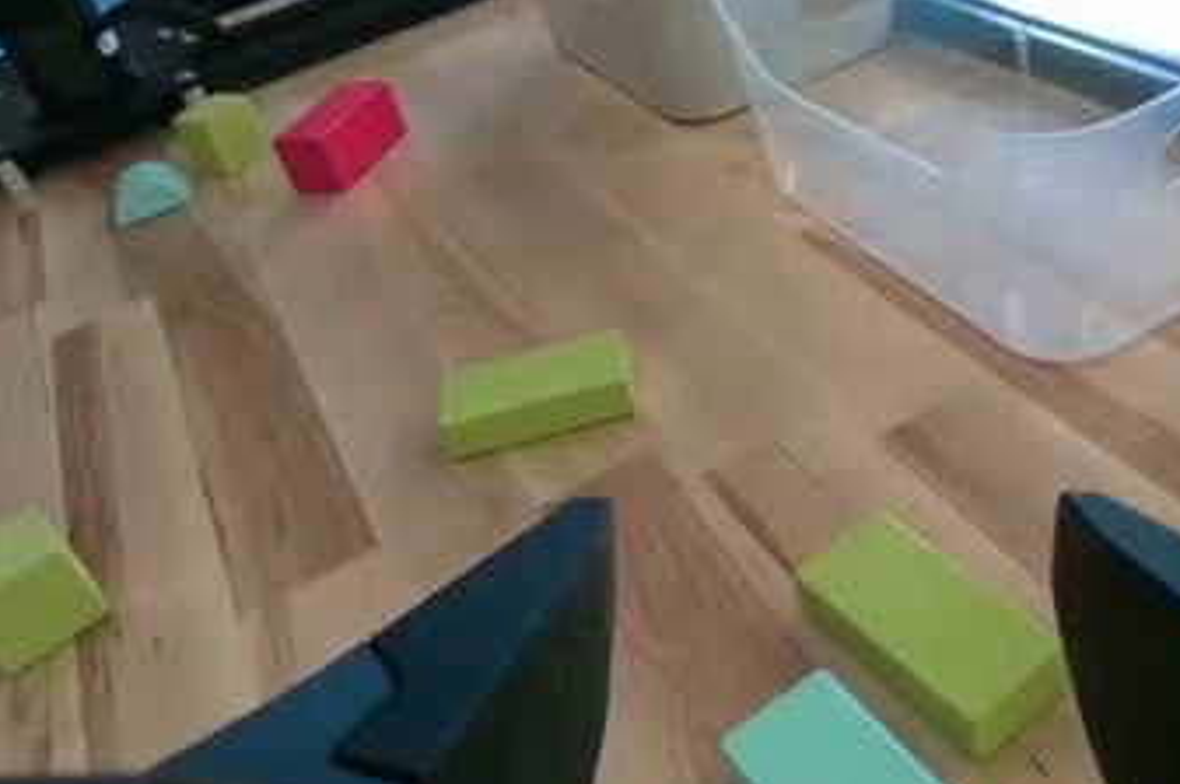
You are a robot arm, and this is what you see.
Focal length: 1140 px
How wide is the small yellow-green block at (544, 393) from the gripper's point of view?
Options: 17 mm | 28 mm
28 mm
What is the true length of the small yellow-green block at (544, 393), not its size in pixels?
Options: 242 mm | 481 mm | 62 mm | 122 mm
62 mm
